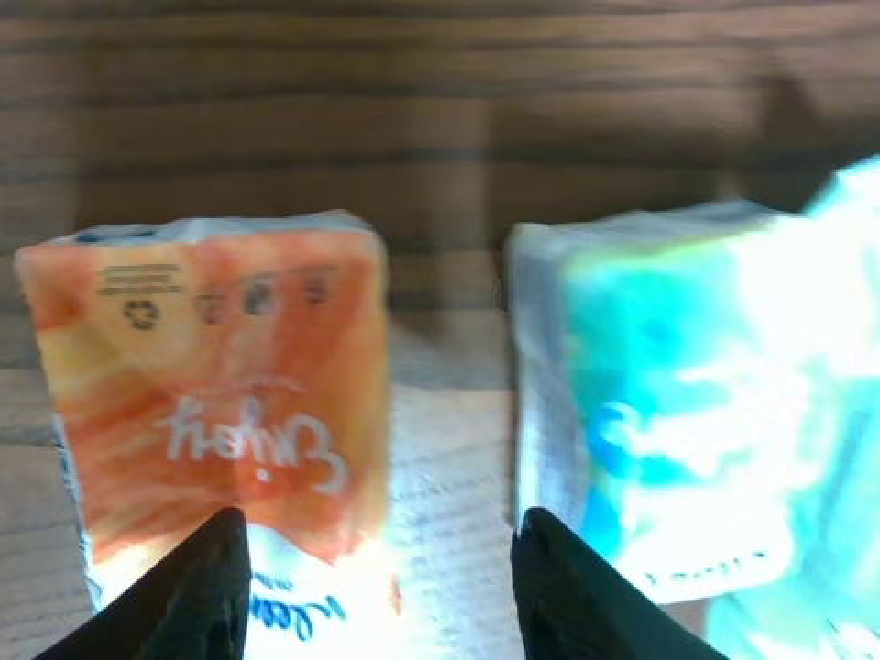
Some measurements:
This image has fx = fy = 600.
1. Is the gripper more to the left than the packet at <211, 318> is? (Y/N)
N.
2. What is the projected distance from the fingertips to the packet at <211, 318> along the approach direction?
0.7 centimeters.
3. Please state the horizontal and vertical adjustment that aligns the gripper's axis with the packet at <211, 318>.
Left: 2.3 centimeters, up: 3.6 centimeters.
